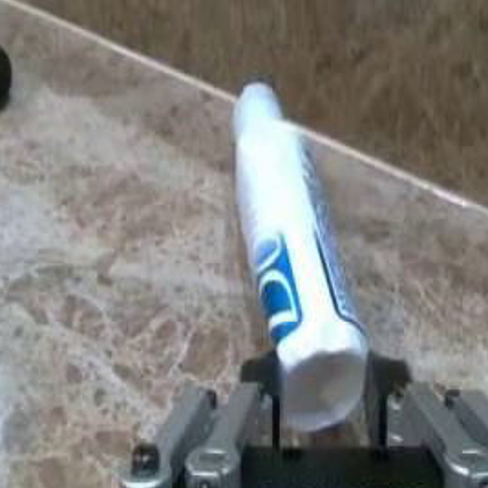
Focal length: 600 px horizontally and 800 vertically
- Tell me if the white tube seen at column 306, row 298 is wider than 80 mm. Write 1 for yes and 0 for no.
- 0
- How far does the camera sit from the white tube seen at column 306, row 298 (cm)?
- 20.7 cm
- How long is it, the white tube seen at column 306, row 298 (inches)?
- 5.9 in
